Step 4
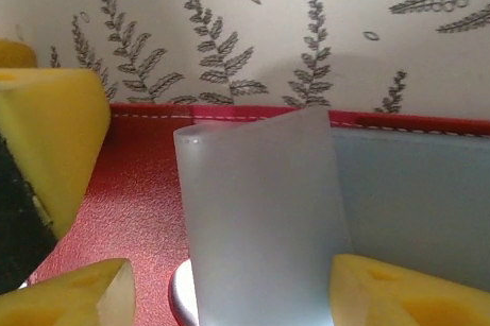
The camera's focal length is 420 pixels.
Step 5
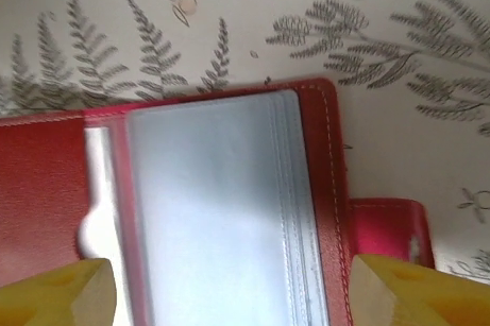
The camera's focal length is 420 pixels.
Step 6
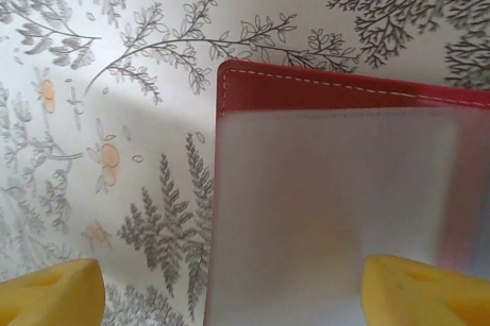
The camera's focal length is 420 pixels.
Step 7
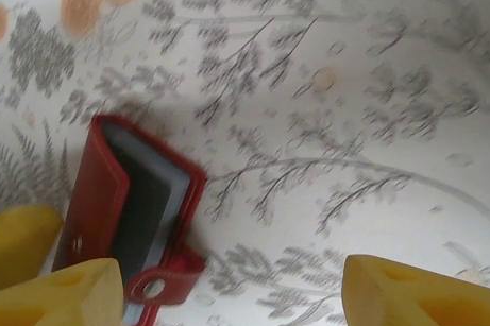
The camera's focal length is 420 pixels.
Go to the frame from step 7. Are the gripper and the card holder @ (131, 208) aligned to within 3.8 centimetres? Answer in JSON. {"result": false}
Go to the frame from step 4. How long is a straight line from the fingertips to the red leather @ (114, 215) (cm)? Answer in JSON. {"result_cm": 6}
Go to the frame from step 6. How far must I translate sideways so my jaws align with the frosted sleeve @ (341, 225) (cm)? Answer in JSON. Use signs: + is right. {"right_cm": 3}
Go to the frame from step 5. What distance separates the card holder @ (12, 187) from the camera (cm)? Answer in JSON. {"result_cm": 17}
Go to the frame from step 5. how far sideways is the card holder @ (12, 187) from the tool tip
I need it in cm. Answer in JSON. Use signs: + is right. {"right_cm": -9}
